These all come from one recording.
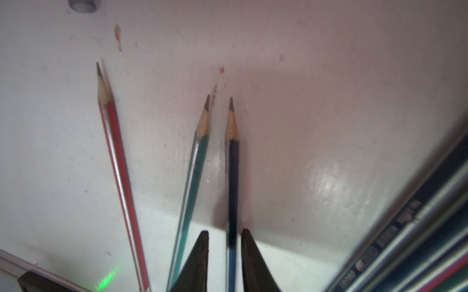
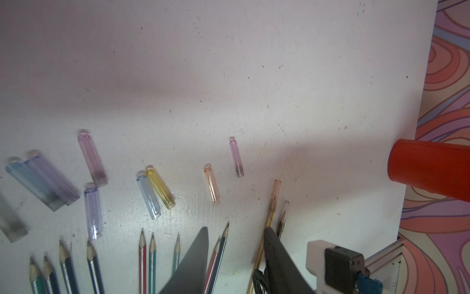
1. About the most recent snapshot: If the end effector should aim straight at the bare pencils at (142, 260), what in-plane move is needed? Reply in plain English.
You point straight at the bare pencils at (142, 260) after moving 10.7 cm left and 10.8 cm down.
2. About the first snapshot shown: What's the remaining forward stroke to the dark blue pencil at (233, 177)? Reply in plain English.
The axial distance from the jaws to the dark blue pencil at (233, 177) is 0.9 cm.
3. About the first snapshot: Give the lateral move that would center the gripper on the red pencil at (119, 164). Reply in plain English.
Lining my fingers up with the red pencil at (119, 164) takes a sideways move of 7.1 cm left.
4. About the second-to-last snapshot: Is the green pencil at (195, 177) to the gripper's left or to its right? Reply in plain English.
Measured against the claw, the green pencil at (195, 177) lies left.
